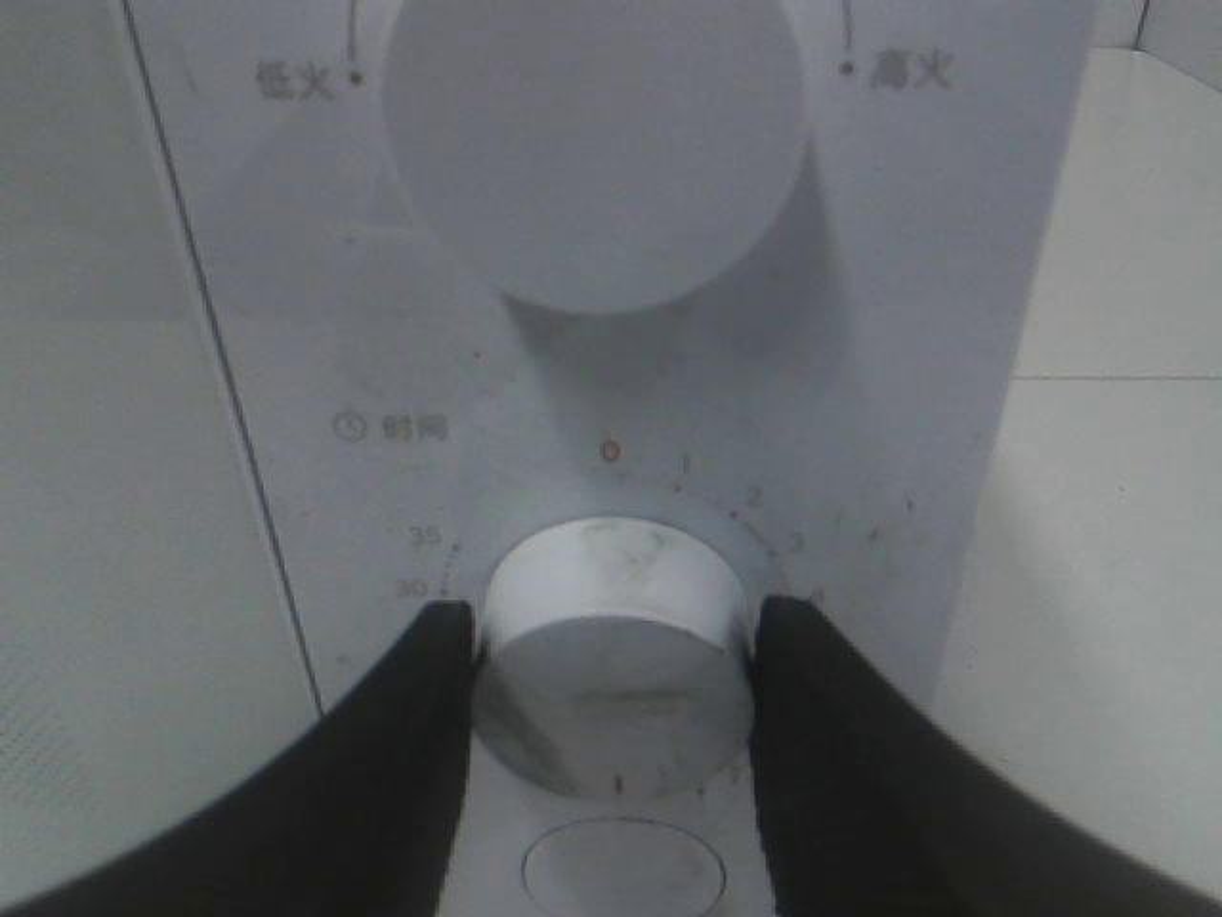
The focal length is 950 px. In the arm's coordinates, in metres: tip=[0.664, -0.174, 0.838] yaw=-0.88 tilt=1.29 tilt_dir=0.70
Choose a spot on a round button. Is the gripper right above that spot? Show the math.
Round button: at (621, 877)
Spot straight below the gripper: (612, 668)
Offset right in the picture ≈ 0.002 m
Offset up in the picture ≈ 0.009 m (measured in the arm's xy plane; from this camera angle, the point appears below the landing spot)
Picture right, in the arm's axes = (cos(yaw), sin(yaw)) = (cos(-0.88), sin(-0.88)) = (0.637, -0.771)
Picture up, in the arm's axes = (-sin(yaw), cos(yaw)) = (0.771, 0.637)
Move = offset right × picture right + offset up × picture up = 0.002 × (0.637, -0.771) + 0.009 × (0.771, 0.637) = (0.008, 0.004) m
Target = tip + move = (0.664, -0.174) + (0.008, 0.004) = (0.672, -0.170) m
Length of the move = √(0.008² + 0.004²) = 0.009 m
Lined up (within 0.02 m)? 0.009 < 0.02, so yes
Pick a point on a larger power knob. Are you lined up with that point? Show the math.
Larger power knob: at (596, 144)
Spot straight below the gripper: (612, 668)
Offset right in the picture ≈ -0.002 m
Offset up in the picture ≈ 0.004 m
Picture right, in the arm's axes = (cos(yaw), sin(yaw)) = (cos(-0.88), sin(-0.88)) = (0.637, -0.771)
Picture up, in the arm's axes = (-sin(yaw), cos(yaw)) = (0.771, 0.637)
Move = offset right × picture right + offset up × picture up = -0.002 × (0.637, -0.771) + 0.004 × (0.771, 0.637) = (0.002, 0.004) m
Target = tip + move = (0.664, -0.174) + (0.002, 0.004) = (0.666, -0.170) m
Length of the move = √(0.002² + 0.004²) = 0.004 m
Lined up (within 0.02 m)? 0.004 < 0.02, so yes
